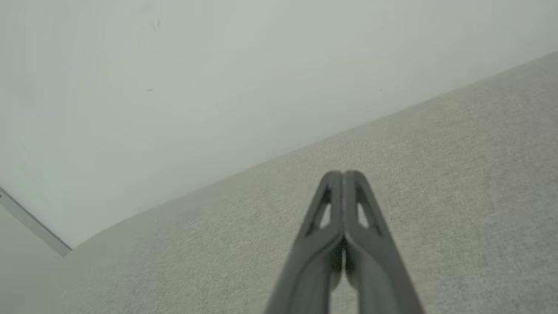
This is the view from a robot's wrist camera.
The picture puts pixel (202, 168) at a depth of 84.6 centimetres.
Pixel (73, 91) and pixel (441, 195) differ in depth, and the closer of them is pixel (441, 195).
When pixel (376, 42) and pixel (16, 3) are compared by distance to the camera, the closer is pixel (376, 42).
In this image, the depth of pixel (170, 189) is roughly 90.8 centimetres.
